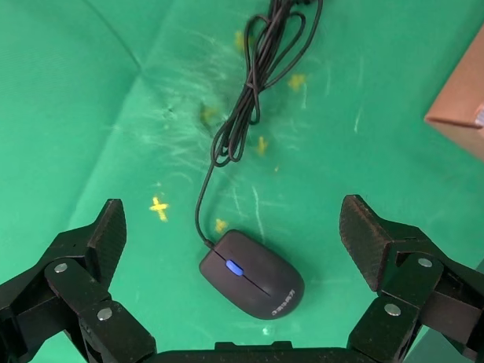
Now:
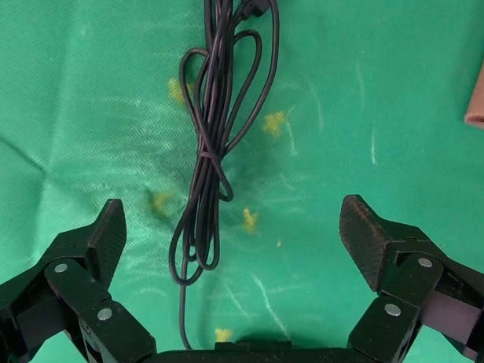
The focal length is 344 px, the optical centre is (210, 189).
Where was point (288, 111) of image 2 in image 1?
[308, 76]
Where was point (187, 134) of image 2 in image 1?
[237, 72]
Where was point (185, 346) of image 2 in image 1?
[195, 222]
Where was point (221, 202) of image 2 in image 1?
[249, 124]
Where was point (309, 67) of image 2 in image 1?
[330, 50]
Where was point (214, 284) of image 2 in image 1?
[226, 184]
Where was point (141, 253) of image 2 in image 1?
[185, 146]
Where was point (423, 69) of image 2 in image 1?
[405, 74]
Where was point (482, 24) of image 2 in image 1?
[453, 54]
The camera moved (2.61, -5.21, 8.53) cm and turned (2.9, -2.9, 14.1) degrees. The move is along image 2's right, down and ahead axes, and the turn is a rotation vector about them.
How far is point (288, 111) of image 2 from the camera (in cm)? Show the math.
In image 1: (308, 76)
Lens distortion: small
With the camera's turn undone = (308, 76) rotated by (-2.9, 2.9, -14.1) degrees = (297, 71)
Shift in y = 71 − 111 = -40 px
Pixels from centre = 71 − 189 = -118 px
Depth = (focal length × move down − pixels from centre × move ahead) / shift = (344 × (-5.21) − (-118) × 8.53) / (-40) = (-1792.24 − (-1006.54)) / (-40) = -785.7 / (-40) = 19.6 cm
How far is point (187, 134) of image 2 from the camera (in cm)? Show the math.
In image 1: (237, 72)
Lens distortion: small
With the camera's turn undone = (237, 72) rotated by (-2.9, 2.9, -14.1) degrees = (227, 86)
Shift in y = 86 − 134 = -48 px
Pixels from centre = 86 − 189 = -103 px
Depth = (focal length × move down − pixels from centre × move ahead) / shift = (344 × (-5.21) − (-103) × 8.53) / (-48) = (-1792.24 − (-878.59)) / (-48) = -913.65 / (-48) = 19.0 cm
